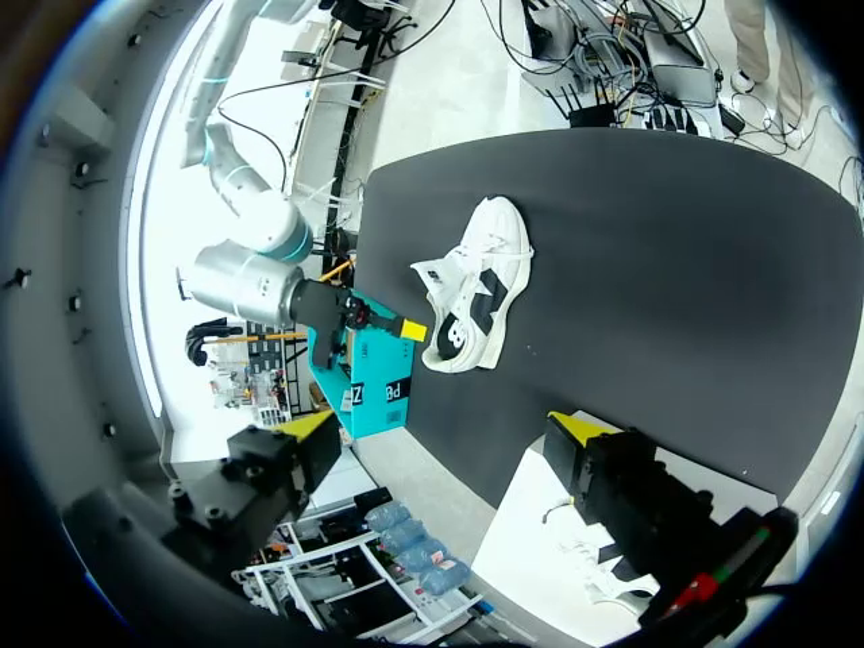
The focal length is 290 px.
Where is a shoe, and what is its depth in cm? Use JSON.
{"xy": [473, 284], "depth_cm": 40.2}
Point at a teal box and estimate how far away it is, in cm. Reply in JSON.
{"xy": [367, 401], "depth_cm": 62.3}
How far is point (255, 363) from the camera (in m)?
2.519
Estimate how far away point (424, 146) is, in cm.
184.6
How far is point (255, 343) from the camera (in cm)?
247.8
